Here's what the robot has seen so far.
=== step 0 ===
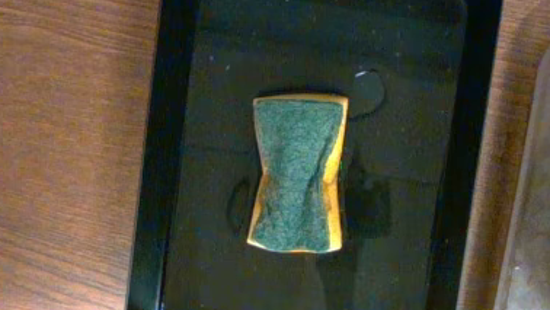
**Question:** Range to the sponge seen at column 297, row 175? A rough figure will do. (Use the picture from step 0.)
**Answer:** approx. 0.27 m

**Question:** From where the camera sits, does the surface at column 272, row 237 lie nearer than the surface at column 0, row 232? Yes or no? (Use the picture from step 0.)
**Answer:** yes

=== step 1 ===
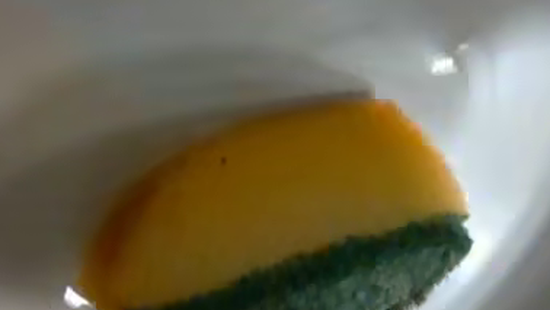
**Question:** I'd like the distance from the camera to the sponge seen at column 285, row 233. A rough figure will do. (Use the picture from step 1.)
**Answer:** approx. 0.08 m

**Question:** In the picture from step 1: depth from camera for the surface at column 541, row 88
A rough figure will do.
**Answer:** approx. 0.11 m

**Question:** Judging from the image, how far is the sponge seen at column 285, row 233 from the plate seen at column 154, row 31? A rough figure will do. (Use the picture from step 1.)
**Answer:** approx. 0.04 m

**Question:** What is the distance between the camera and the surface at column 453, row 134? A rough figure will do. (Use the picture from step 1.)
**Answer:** approx. 0.10 m

